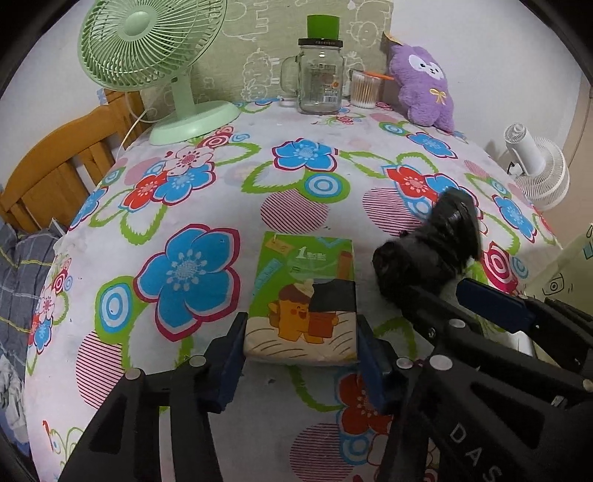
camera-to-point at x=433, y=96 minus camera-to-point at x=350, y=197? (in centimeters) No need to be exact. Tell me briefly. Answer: The point at x=433, y=96 sits 10cm further back.
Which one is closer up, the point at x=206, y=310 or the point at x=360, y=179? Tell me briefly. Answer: It looks like the point at x=206, y=310 is nearer.
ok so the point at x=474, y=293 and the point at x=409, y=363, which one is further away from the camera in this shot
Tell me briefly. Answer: The point at x=474, y=293, I'd say.
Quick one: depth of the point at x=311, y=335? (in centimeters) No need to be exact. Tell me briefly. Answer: About 10cm from the camera.
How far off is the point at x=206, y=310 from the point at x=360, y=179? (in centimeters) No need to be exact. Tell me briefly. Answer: Around 18cm.
